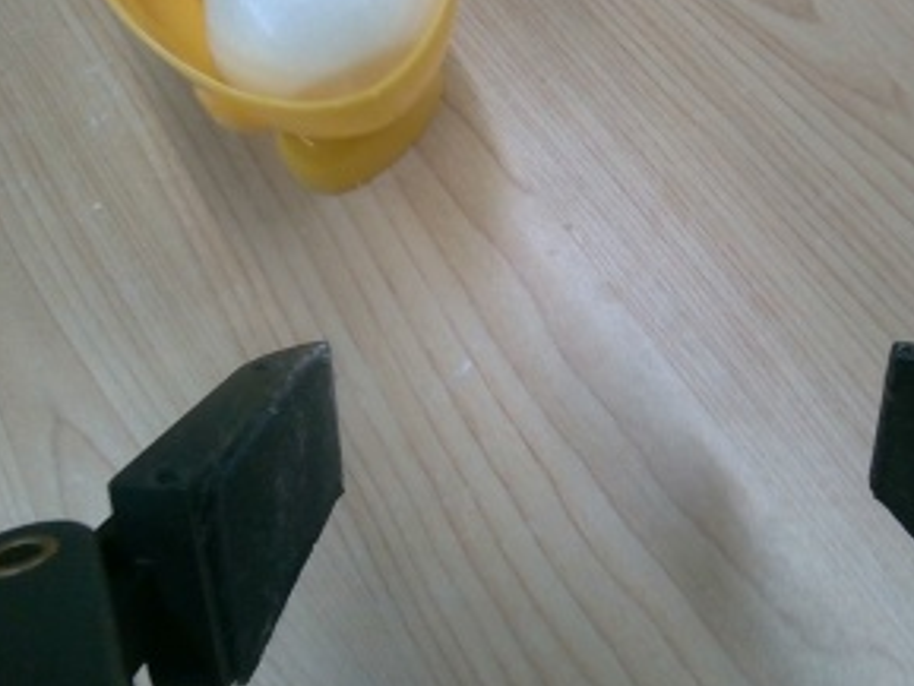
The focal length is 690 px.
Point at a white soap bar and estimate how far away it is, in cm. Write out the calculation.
Pixel: (314, 23)
Endpoints: (210, 31), (422, 31)
Size in pixels = 422 − 210 = 212 px
Real size ≈ 4.2 cm
Distance = focal length × real size ÷ size in pixels = 690 × 4.2 ÷ 212 = 13.7 cm
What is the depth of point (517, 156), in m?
0.181
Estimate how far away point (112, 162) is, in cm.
18.8
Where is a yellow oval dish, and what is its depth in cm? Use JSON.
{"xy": [346, 134], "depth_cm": 14.6}
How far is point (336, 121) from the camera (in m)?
0.142
